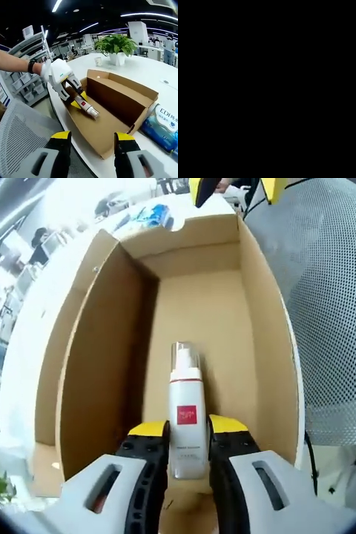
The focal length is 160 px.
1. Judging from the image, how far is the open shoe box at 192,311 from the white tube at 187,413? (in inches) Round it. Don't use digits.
five inches
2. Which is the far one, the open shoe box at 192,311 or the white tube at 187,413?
the open shoe box
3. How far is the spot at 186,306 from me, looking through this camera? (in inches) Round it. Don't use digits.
eight inches
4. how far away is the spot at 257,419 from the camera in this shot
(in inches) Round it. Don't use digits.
five inches
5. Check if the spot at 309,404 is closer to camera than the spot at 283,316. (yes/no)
no
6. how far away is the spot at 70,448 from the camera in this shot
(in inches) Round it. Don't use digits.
three inches
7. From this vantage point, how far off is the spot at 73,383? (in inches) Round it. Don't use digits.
four inches
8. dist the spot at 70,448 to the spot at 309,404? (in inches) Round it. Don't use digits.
nine inches
